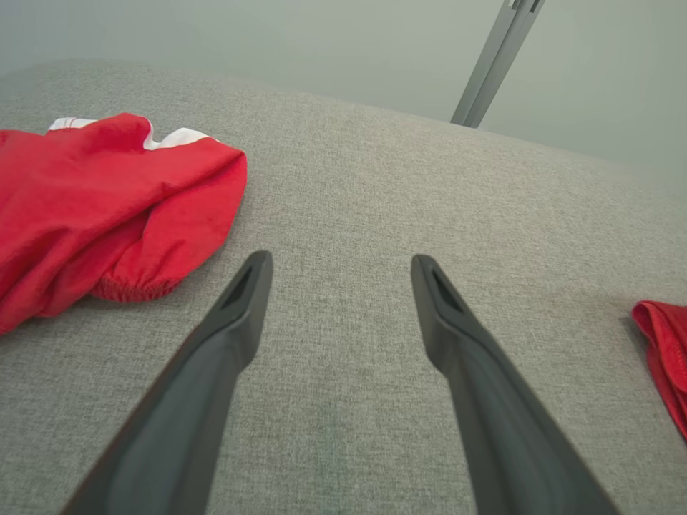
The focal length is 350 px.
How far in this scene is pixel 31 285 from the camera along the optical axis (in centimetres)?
12.6

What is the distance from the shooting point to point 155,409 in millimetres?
61

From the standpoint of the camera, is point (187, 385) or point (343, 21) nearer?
point (187, 385)

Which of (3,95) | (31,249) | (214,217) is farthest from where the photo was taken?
(3,95)

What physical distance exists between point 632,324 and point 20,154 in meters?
0.361

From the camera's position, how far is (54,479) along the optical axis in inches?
4.69

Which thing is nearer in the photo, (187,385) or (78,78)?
(187,385)

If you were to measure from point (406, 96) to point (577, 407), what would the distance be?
0.599 meters

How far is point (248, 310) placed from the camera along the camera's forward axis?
0.274 ft

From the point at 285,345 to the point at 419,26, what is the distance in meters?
0.595

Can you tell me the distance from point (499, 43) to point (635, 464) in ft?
2.171

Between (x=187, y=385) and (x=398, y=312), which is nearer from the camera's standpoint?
(x=187, y=385)

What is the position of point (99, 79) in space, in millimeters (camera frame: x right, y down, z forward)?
(-222, -162, 297)

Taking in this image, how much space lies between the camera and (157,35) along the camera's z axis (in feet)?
1.726

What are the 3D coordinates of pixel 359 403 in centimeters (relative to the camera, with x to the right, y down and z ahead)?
(0.7, 6.7, 16.2)

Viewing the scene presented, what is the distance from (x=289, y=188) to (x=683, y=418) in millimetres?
270

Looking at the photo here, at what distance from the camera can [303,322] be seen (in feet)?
0.587

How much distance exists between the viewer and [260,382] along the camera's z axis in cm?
15.7

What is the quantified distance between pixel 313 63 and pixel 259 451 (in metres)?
0.603

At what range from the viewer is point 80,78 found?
0.292 m

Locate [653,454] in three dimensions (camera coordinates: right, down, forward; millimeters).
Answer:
(159, 102, 179)

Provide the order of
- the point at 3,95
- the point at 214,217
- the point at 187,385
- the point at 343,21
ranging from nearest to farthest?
the point at 187,385
the point at 214,217
the point at 3,95
the point at 343,21

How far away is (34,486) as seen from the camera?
0.382 ft
